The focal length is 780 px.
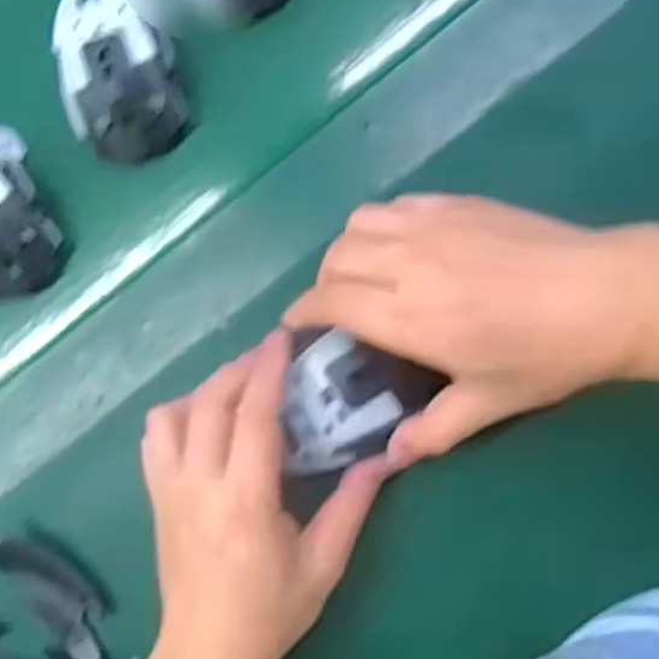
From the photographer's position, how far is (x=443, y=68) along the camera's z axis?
1.326ft

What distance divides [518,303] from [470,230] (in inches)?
1.57

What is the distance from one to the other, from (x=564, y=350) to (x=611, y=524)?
123mm

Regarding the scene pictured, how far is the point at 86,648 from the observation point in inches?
17.13

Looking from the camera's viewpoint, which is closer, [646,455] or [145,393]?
[646,455]

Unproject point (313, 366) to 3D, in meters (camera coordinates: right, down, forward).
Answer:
(-0.008, 0.017, 0.384)

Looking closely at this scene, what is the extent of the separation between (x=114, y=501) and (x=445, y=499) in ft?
0.59

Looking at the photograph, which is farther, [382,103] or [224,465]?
[382,103]

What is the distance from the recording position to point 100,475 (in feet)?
1.43

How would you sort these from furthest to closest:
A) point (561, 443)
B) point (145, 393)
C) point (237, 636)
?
point (145, 393)
point (561, 443)
point (237, 636)

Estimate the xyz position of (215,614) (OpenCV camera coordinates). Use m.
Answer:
(-0.052, 0.127, 0.359)

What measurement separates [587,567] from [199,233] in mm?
265

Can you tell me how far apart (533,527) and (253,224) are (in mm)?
214

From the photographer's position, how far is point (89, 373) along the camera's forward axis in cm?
43.1

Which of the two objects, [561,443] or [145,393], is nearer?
[561,443]

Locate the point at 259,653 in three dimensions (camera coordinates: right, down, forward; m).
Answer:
(-0.032, 0.145, 0.362)

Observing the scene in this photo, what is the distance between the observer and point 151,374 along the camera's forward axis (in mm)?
432

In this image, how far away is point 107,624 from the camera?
1.426 ft

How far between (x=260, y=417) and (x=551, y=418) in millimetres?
144

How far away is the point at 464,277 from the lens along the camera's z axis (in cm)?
32.2

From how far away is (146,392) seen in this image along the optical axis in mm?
433

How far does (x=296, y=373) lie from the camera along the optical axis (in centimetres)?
38.7

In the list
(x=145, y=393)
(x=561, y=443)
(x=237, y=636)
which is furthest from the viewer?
(x=145, y=393)
